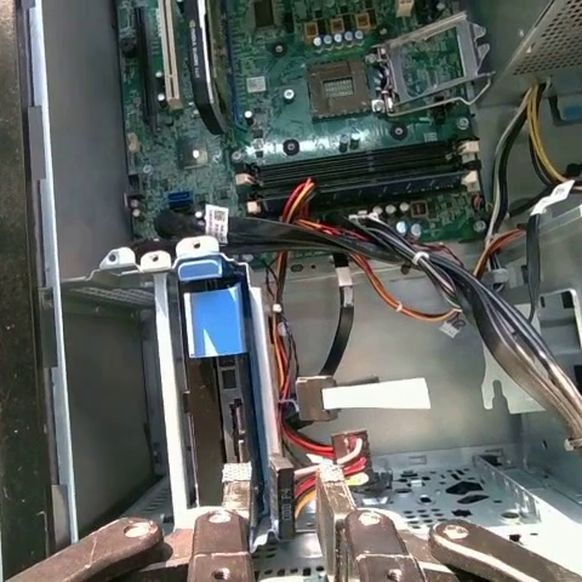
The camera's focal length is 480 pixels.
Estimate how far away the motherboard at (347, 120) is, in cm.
34.0
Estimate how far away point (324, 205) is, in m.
0.33
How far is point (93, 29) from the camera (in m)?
0.31
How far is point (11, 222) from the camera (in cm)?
18.8
